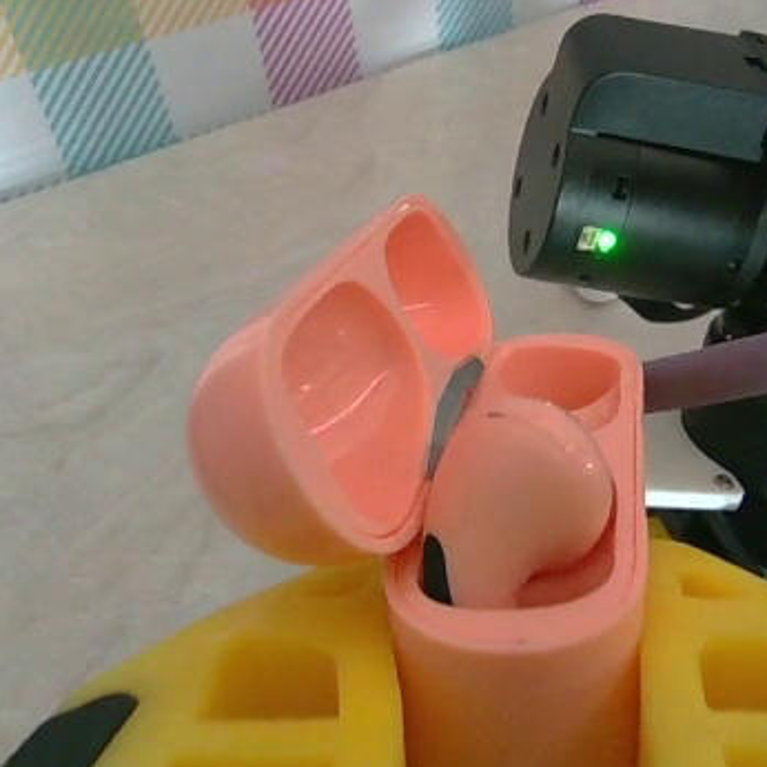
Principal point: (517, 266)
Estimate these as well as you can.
Operator: How many inches is the pink earbud from the camera along each axis? The axes are x right, y up, z forward; give signed x, y, z.
Robot: (0.0, -0.7, 2.6)
